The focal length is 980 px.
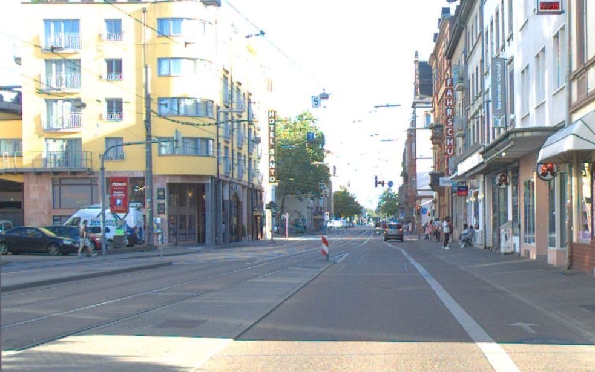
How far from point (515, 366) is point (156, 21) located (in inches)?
2589

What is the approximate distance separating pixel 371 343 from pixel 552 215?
1922 centimetres

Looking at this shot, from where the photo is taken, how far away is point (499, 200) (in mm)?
43731

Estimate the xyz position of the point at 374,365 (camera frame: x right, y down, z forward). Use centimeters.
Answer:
(81, 180, 1026)

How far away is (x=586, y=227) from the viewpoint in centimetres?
2564

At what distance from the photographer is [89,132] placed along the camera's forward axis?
73188 millimetres

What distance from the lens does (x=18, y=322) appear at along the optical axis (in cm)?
1724

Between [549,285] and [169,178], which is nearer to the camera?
[549,285]

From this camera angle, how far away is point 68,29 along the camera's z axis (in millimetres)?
73987

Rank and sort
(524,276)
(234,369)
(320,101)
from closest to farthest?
(234,369) < (524,276) < (320,101)

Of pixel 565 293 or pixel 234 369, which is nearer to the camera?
pixel 234 369

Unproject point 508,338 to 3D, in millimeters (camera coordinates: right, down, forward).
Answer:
(2688, 1861, 12233)

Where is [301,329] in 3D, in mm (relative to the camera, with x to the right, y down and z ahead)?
(53, 1952, 13982)

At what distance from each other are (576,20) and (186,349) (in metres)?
17.5

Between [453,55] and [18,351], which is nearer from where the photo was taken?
[18,351]

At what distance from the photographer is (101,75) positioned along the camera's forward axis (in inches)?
2885

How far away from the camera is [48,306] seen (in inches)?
810

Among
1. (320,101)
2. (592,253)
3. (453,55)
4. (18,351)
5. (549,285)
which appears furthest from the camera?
(453,55)

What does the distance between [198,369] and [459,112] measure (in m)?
56.0

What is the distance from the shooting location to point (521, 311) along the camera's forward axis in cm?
1599

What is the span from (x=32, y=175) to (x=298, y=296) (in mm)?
56203

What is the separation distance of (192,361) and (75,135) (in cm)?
6455

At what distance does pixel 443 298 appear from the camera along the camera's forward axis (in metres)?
19.2
